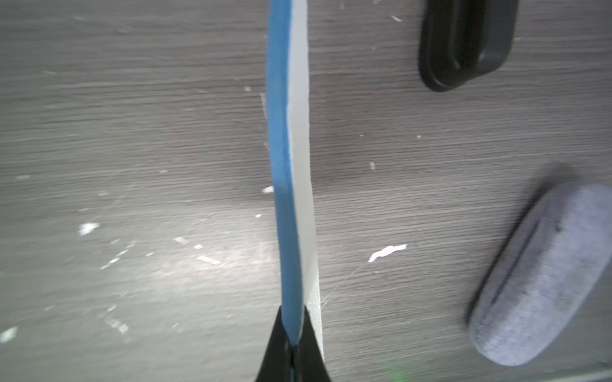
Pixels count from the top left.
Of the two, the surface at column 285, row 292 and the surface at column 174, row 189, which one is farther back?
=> surface at column 174, row 189
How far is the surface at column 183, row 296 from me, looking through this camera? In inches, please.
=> 6.7
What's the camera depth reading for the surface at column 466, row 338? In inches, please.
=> 8.1
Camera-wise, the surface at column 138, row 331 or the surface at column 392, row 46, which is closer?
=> surface at column 392, row 46
